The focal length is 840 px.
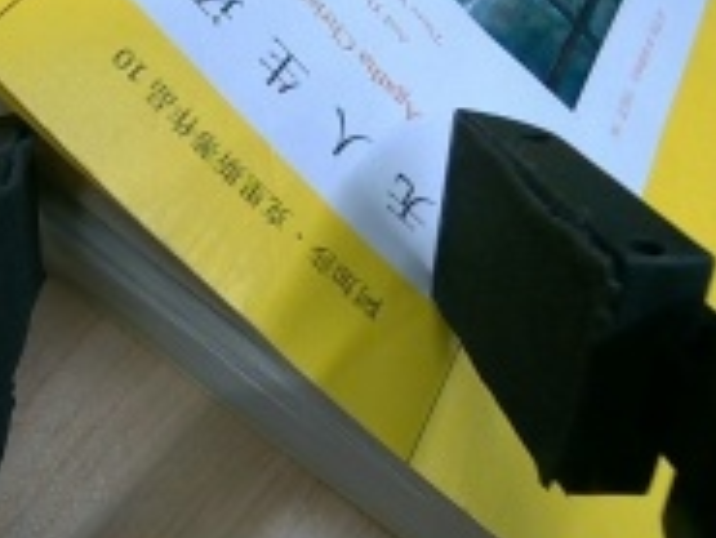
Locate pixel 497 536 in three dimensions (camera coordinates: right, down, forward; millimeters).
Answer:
(16, 33, 112)

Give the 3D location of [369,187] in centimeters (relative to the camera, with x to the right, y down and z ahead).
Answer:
(0.1, -1.1, 11.5)

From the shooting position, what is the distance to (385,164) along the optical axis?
119mm

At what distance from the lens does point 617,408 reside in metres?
0.081

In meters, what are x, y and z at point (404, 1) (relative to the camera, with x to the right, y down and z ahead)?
(0.007, -0.041, 0.130)

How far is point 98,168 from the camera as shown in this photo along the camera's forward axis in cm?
8.7

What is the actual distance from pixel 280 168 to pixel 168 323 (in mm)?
25

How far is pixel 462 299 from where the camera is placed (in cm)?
10.2

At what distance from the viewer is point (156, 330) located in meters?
0.109

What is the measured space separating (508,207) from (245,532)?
0.053m

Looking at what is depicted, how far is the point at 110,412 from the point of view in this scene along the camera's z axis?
10.5 cm

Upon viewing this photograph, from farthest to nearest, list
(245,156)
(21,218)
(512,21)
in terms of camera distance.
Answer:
(512,21) > (245,156) > (21,218)

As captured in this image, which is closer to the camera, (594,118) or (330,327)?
(330,327)

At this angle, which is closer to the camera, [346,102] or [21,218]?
[21,218]

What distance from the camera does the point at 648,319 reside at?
0.077 metres

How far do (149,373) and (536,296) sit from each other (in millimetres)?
51

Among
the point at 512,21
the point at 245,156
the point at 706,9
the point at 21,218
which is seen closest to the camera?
the point at 21,218

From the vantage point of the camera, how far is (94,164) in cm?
8.6

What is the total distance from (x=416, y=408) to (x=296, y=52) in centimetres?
5.0

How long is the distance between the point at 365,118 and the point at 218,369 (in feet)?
0.133

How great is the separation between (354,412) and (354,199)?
0.088ft

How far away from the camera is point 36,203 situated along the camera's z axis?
89 millimetres
